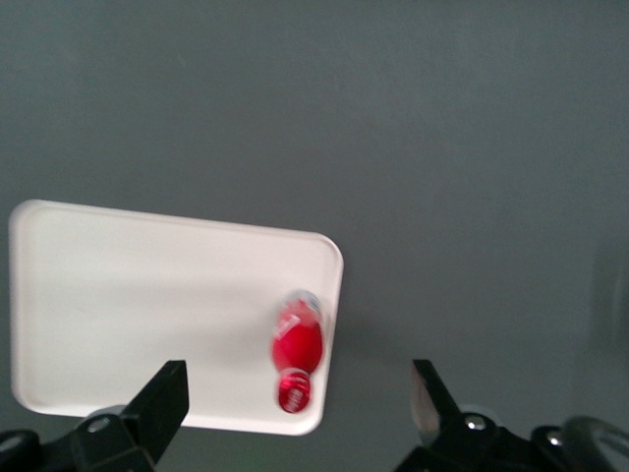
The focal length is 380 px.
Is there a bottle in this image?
Yep.
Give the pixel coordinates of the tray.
[147, 295]
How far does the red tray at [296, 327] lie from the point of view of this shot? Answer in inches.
Red tray not found.
